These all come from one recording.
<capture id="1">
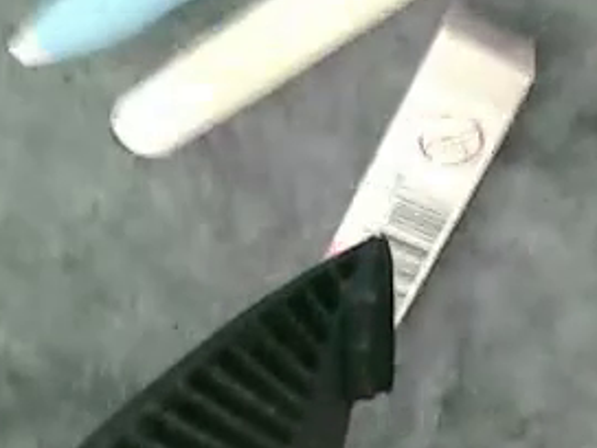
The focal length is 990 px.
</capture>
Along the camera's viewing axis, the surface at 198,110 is 166 mm out.
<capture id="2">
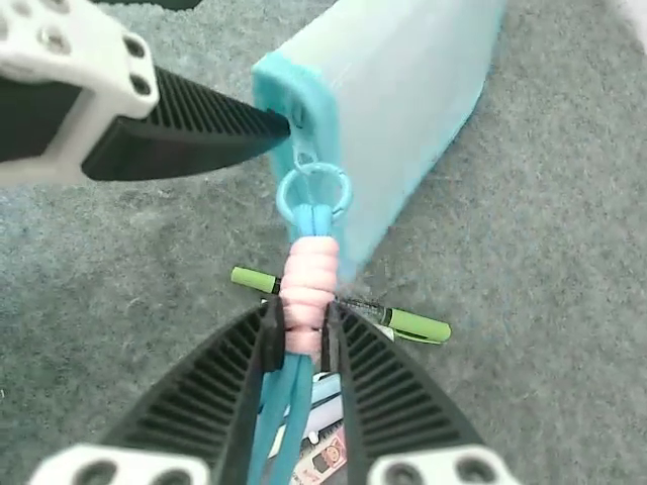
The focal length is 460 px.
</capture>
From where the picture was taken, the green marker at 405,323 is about 286 mm away.
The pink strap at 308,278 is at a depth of 138 mm.
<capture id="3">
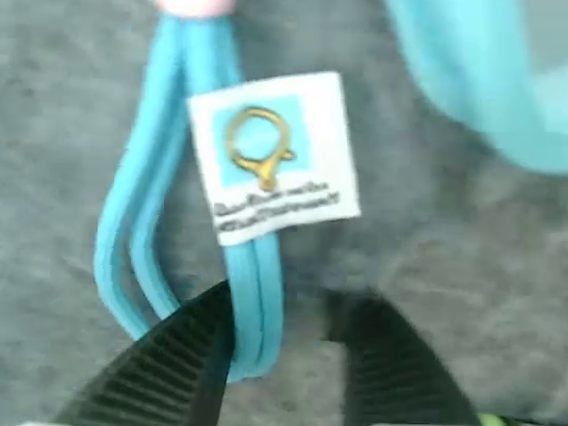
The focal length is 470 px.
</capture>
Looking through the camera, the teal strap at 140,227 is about 115 mm away.
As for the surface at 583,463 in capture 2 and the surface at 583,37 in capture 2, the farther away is the surface at 583,37 in capture 2.
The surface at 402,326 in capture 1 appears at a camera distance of 190 mm.
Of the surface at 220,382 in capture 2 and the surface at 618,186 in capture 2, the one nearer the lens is the surface at 220,382 in capture 2.
